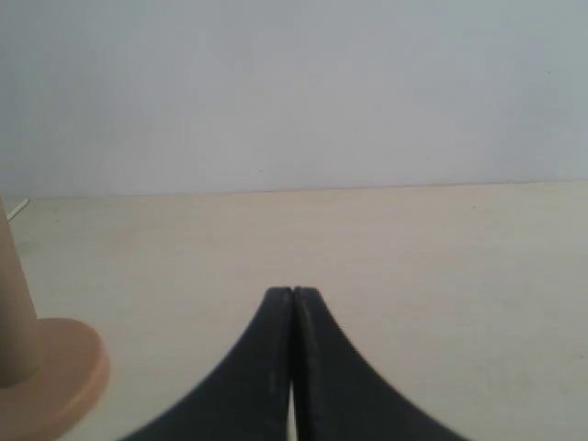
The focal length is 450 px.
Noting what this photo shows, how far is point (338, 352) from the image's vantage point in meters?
0.085

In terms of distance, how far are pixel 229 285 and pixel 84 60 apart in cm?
35.6

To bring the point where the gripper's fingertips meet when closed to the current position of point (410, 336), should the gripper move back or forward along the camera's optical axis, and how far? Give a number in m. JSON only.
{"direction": "forward", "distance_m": 0.294}

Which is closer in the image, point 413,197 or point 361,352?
point 361,352

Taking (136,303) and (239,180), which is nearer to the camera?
(136,303)

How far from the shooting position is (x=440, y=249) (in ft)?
1.774

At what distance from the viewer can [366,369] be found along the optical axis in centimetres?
8.0

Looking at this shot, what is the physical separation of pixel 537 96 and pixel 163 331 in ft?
1.905

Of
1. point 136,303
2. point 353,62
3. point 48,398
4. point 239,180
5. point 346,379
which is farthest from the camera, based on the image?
point 239,180

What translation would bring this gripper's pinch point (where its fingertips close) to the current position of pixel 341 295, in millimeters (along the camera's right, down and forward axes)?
(49, 67, 348)

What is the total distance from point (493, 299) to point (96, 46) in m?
0.557

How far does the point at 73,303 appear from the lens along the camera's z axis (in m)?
0.466

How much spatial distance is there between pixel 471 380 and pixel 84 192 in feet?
1.890

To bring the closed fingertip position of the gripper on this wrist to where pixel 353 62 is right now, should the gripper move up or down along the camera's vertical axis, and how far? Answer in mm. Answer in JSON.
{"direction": "up", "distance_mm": 218}

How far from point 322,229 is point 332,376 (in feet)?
1.685

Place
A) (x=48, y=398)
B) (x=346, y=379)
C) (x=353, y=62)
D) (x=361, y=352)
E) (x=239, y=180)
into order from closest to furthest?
1. (x=346, y=379)
2. (x=48, y=398)
3. (x=361, y=352)
4. (x=353, y=62)
5. (x=239, y=180)

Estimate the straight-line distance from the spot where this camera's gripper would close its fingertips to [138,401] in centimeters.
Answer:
29.7

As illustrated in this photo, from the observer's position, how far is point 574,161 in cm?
69.3

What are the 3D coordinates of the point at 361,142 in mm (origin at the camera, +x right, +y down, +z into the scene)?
(101, -84, 666)

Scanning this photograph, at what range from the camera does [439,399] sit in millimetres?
354

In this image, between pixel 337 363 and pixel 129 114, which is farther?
pixel 129 114

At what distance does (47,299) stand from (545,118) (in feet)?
2.243

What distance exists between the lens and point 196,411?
0.065 m

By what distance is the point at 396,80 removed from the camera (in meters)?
0.625

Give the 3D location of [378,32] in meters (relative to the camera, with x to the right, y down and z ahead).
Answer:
(0.113, -0.219, 0.594)

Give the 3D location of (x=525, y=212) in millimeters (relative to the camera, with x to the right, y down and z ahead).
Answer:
(314, 17, 617)

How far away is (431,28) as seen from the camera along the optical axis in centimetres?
59.5
